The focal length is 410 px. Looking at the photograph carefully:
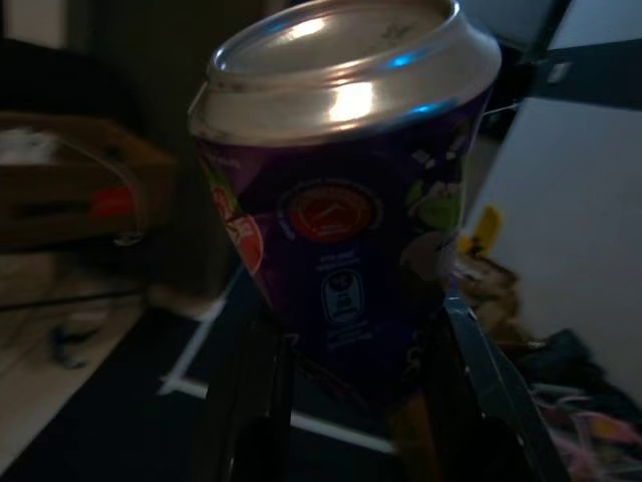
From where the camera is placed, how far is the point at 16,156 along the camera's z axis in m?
0.767

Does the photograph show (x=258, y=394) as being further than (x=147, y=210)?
No

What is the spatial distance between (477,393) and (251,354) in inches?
1.47

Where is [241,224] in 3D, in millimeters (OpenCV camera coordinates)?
(-13, -2, 63)

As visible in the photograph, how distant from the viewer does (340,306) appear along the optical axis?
6.6cm

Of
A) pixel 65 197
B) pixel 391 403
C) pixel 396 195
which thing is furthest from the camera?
pixel 65 197

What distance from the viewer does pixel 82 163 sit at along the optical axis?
818 mm

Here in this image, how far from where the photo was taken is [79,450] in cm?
83.6

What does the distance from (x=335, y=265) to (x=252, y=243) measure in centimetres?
1.3

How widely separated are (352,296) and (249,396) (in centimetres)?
2.3

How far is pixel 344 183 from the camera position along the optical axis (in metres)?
0.057

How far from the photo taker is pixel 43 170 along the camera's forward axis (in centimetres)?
76.6

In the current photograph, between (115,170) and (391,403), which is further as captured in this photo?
(115,170)

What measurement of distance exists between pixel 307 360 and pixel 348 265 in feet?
0.076

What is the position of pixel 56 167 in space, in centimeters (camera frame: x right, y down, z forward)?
(-50.6, -13.5, 77.8)

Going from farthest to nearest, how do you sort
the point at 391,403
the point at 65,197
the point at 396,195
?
the point at 65,197 > the point at 391,403 > the point at 396,195

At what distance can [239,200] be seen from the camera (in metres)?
0.061

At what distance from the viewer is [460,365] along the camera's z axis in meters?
0.069

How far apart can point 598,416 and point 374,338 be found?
3.376 ft

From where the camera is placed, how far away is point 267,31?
78mm

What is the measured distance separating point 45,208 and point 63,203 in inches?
1.24

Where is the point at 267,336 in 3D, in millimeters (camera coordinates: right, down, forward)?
(-10, 17, 72)

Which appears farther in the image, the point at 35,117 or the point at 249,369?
the point at 35,117
